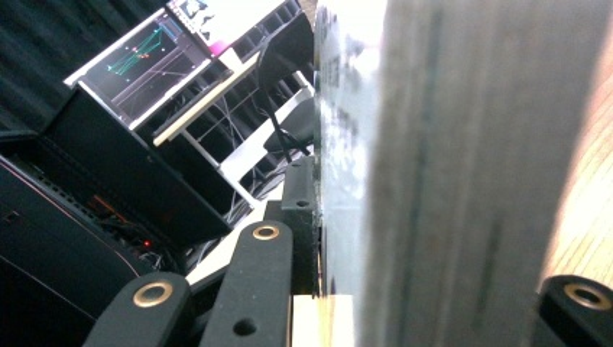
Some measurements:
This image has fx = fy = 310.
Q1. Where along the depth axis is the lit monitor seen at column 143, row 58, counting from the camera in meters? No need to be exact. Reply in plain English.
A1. That's 1.6 meters.

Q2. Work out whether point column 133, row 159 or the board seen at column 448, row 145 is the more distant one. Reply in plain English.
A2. The farther one is point column 133, row 159.

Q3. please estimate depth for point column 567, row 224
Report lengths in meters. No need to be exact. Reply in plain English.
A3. I'd estimate 0.2 meters.

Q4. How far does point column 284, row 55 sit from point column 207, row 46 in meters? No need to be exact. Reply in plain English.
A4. About 0.8 meters.

